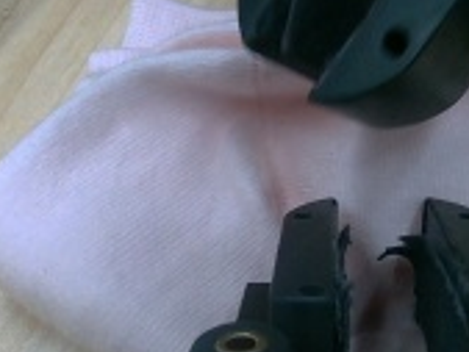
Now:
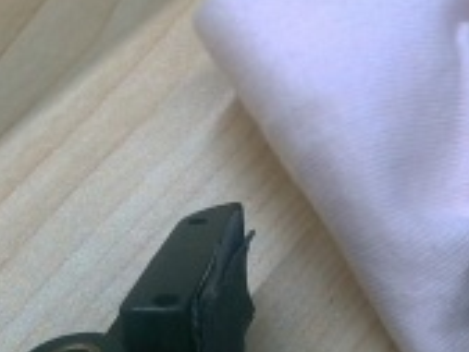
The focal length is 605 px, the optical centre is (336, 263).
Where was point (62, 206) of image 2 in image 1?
out of view
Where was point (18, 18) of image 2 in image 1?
out of view
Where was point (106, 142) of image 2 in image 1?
out of view
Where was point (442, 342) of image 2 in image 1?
out of view
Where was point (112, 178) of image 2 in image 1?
out of view
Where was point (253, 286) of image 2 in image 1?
out of view
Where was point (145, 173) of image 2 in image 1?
out of view
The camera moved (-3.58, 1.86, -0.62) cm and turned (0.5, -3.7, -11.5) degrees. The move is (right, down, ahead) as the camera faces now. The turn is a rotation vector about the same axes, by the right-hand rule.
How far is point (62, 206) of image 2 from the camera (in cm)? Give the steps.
Same point in image 1: out of view, so can't triangulate
Depth by eye ≈ 11.6 cm
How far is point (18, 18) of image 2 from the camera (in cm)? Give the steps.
Same point in image 1: out of view, so can't triangulate
Depth by eye ≈ 13.6 cm
